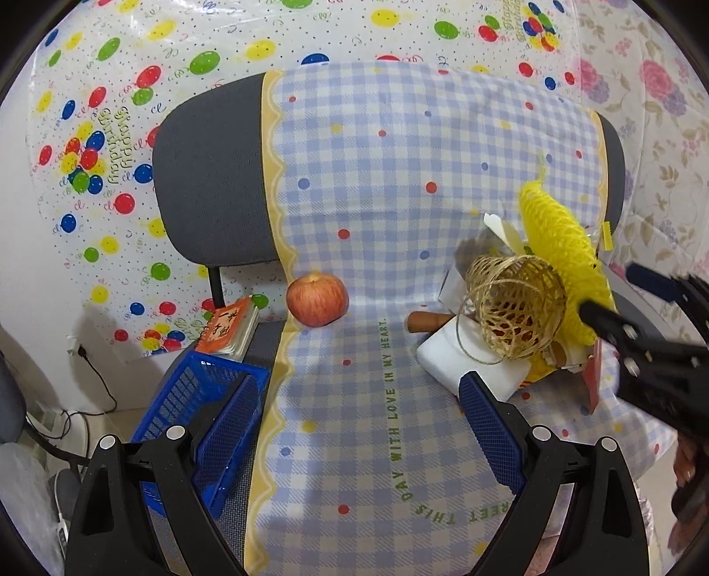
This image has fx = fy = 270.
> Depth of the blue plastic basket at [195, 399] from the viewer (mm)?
Approx. 256 mm.
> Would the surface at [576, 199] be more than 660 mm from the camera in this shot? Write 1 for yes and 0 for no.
0
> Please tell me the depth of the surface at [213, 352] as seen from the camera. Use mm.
Approx. 308 mm.
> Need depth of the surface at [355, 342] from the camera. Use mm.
Approx. 344 mm.
